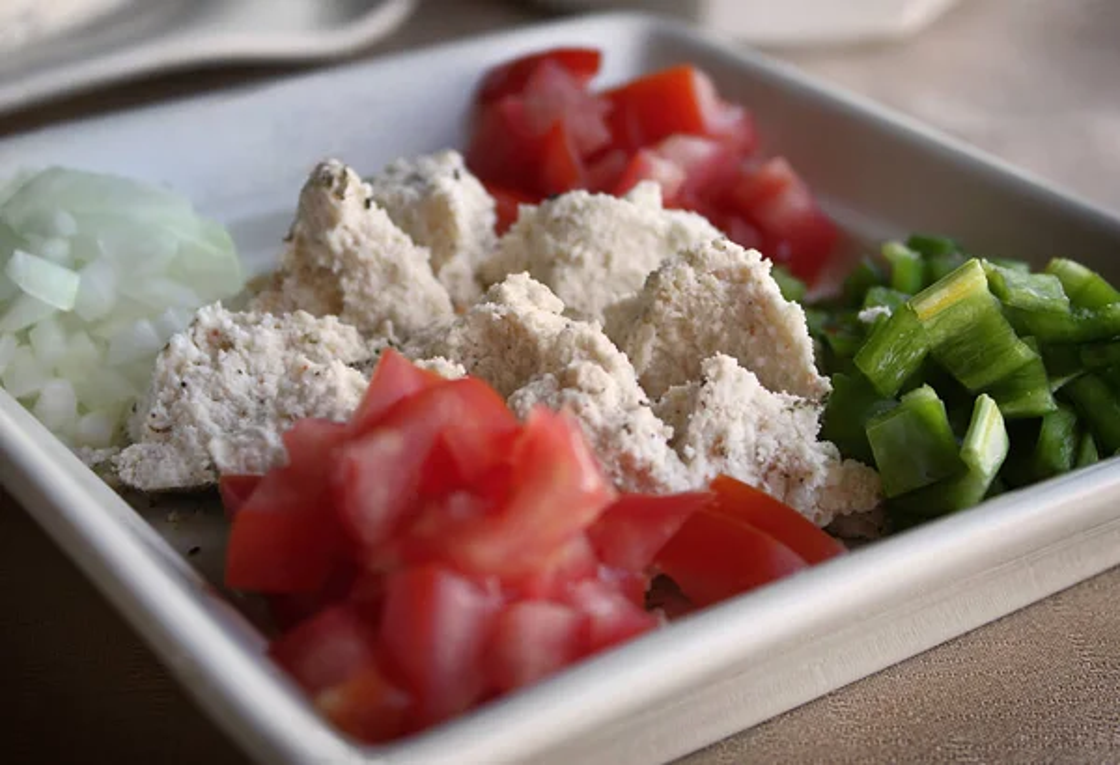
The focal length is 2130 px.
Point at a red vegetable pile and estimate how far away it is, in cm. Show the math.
Position in the image: (475, 553)
Edge pixels: (228, 558), (833, 542)
Span in pixels = sqrt((833 - 228)^2 + (558 - 542)^2) = 605 px
Actual span: about 8.9 cm
Depth = focal length * actual span / span in pixels = 2130 * 8.9 / 605 = 31.3 cm
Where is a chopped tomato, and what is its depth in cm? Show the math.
Position in the image: (409, 452)
Edge pixels: (338, 510), (497, 394)
Span in pixels = sqrt((497 - 338)^2 + (510 - 394)^2) = 197 px
Actual span: about 2.9 cm
Depth = focal length * actual span / span in pixels = 2130 * 2.9 / 197 = 31.4 cm
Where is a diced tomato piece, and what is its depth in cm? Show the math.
Position in the image: (534, 502)
Edge pixels: (475, 571), (585, 439)
Span in pixels = sqrt((585 - 475)^2 + (571 - 439)^2) = 172 px
Actual span: about 2.5 cm
Depth = focal length * actual span / span in pixels = 2130 * 2.5 / 172 = 31.0 cm
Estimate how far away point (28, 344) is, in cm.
41.2
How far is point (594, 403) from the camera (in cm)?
34.6
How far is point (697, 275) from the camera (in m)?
0.390
